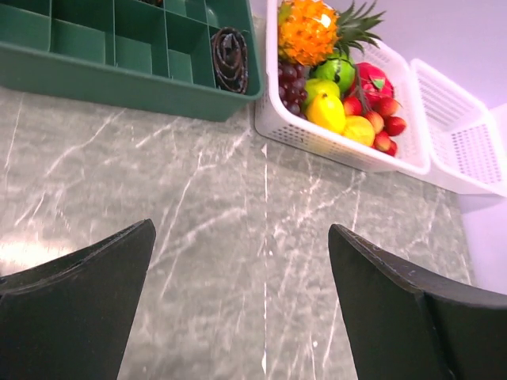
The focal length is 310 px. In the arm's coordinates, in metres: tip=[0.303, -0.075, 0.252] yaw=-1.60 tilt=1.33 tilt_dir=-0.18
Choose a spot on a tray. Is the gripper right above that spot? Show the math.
Tray: at (138, 55)
Spot straight below the gripper: (129, 280)
Gap right in the image ≈ -0.042 m (as if seen from straight overhead; perspective puts the point's pixel right of the landing spot)
Gap up in the image ≈ 0.292 m
Image right, in the arm's axes = (cos(yaw), sin(yaw)) = (cos(-1.60), sin(-1.60)) = (-0.029, -1.000)
Image up, in the arm's axes = (-sin(yaw), cos(yaw)) = (1.000, -0.029)
Move = gap right × image right + gap up × image up = -0.042 × (-0.029, -1.000) + 0.292 × (1.000, -0.029) = (0.293, 0.034) m
Goal = tip + move = (0.303, -0.075) + (0.293, 0.034) = (0.596, -0.041) m
Length of the move = √(0.293² + 0.034²) = 0.295 m
Lined up (within 0.02 m)? 0.295 ≥ 0.02, so no
